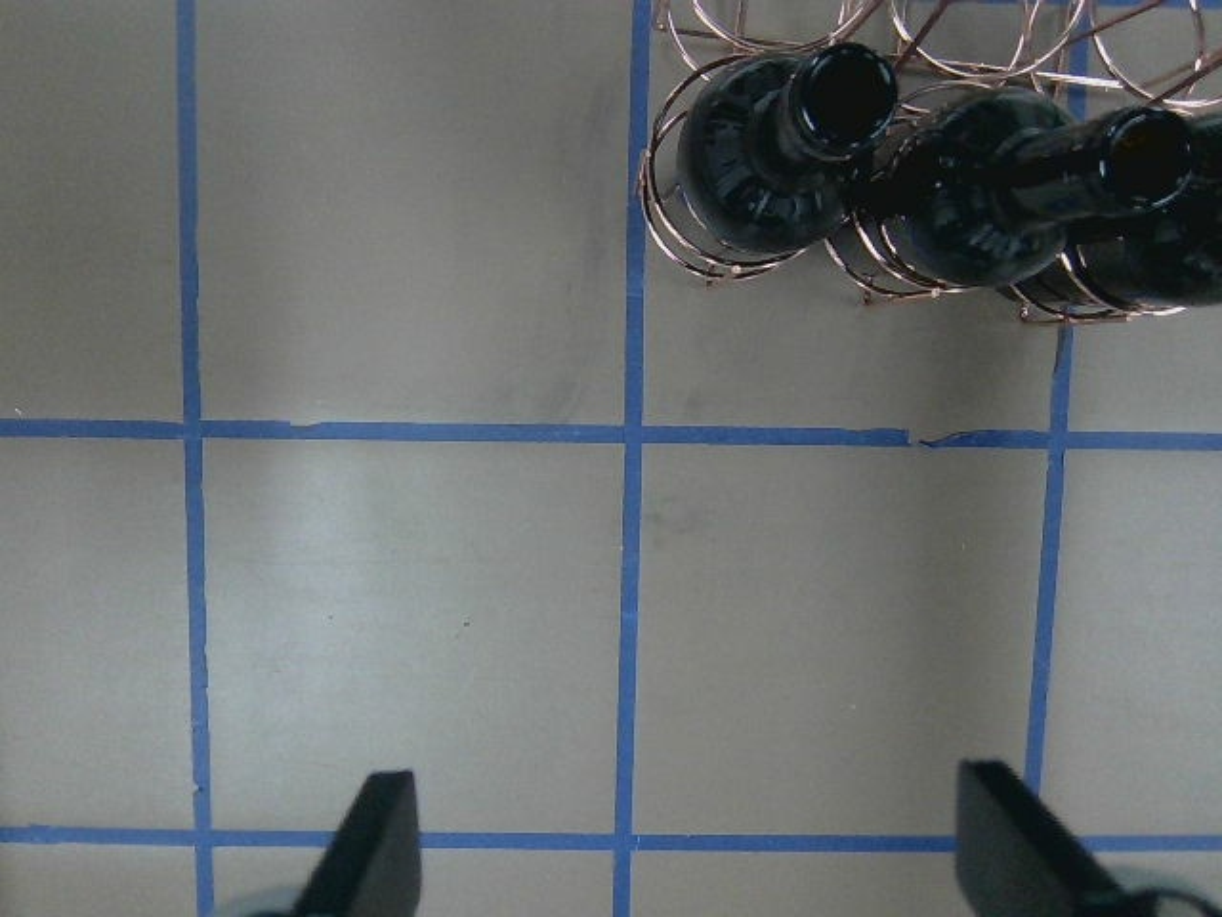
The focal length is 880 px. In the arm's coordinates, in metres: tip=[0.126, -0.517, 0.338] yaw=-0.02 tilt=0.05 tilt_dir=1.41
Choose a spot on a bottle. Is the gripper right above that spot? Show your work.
Bottle: at (833, 100)
Going straight down, the gripper lands at: (635, 535)
Offset right in the picture ≈ 0.047 m
Offset up in the picture ≈ 0.148 m
Picture right, in the arm's axes = (cos(yaw), sin(yaw)) = (cos(-0.02), sin(-0.02)) = (1.000, -0.020)
Picture up, in the arm's axes = (-sin(yaw), cos(yaw)) = (0.020, 1.000)
Move = offset right × picture right + offset up × picture up = 0.047 × (1.000, -0.020) + 0.148 × (0.020, 1.000) = (0.050, 0.147) m
Target = tip + move = (0.126, -0.517) + (0.050, 0.147) = (0.176, -0.370) m
Length of the move = √(0.050² + 0.147²) = 0.155 m
Lined up (within 0.02 m)? 0.155 ≥ 0.02, so no
